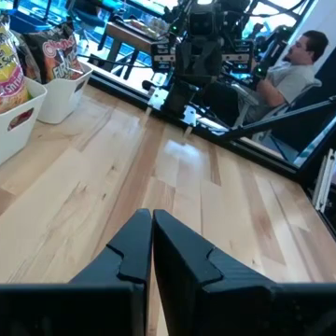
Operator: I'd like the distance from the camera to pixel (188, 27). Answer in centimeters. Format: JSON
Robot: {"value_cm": 55.7}
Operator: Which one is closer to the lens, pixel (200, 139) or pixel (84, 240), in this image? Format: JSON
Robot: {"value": "pixel (84, 240)"}
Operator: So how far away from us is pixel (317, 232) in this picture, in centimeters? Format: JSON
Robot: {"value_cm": 60.2}
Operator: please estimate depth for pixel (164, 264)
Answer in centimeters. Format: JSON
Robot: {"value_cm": 8.6}
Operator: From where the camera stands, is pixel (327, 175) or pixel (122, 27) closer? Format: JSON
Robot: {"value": "pixel (327, 175)"}
